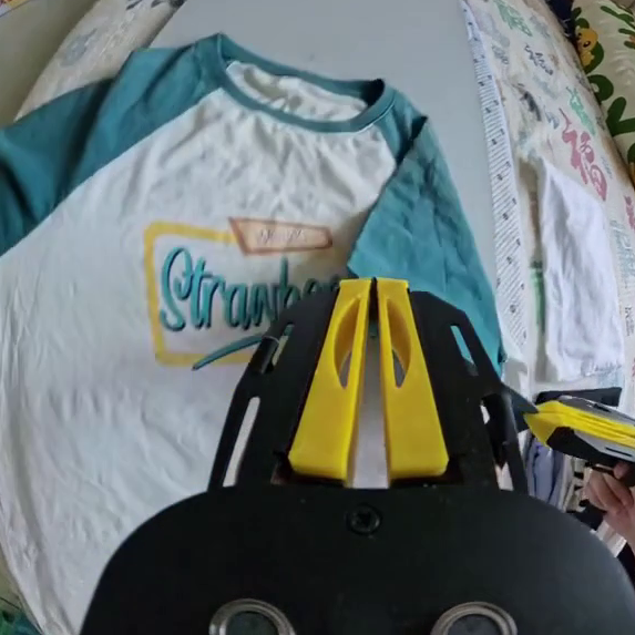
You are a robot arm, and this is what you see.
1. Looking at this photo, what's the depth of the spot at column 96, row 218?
About 256 mm.
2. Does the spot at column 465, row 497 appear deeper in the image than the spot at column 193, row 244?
No.
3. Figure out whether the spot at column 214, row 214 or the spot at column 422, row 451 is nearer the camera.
The spot at column 422, row 451.
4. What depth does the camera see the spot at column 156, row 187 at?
About 273 mm.
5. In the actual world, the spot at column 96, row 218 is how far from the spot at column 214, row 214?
About 122 mm.
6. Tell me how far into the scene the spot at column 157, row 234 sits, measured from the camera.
About 273 mm.
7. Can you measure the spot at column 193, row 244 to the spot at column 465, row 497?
About 292 mm.
